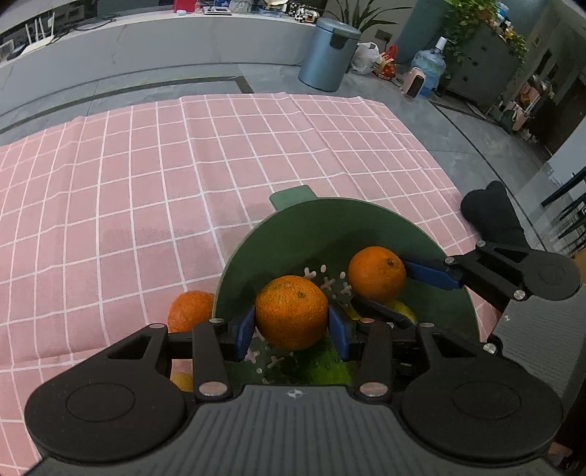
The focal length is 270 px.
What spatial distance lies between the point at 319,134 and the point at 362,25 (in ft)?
5.508

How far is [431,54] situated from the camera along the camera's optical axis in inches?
62.39

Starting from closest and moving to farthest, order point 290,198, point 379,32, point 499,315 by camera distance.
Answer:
point 290,198
point 499,315
point 379,32

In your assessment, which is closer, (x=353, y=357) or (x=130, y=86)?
(x=353, y=357)

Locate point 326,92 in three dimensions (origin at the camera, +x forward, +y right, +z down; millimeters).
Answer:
(1365, 176, -855)

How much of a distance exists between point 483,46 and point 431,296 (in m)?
2.821

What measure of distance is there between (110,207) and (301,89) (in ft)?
4.462

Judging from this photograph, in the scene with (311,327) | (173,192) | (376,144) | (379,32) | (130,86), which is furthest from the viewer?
(379,32)

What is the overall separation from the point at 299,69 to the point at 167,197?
1.600m

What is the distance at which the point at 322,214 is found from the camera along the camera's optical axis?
0.203 meters

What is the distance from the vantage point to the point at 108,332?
174mm

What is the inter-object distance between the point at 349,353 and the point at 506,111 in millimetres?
3928

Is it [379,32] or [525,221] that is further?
[379,32]

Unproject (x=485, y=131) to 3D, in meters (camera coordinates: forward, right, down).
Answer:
(2.058, 1.894, -1.128)

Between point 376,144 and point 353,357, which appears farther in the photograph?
point 376,144

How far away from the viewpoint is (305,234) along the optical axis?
0.680ft

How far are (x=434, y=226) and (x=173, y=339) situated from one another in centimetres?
35.4

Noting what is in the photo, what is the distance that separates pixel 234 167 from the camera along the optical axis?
11.82 inches

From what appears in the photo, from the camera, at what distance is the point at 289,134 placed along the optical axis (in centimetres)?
36.2

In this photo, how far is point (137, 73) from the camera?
42.44 inches

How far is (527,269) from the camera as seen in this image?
0.120m

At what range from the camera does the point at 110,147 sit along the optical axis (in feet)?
0.883

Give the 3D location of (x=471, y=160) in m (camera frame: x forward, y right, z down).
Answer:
(1.490, 1.180, -0.559)
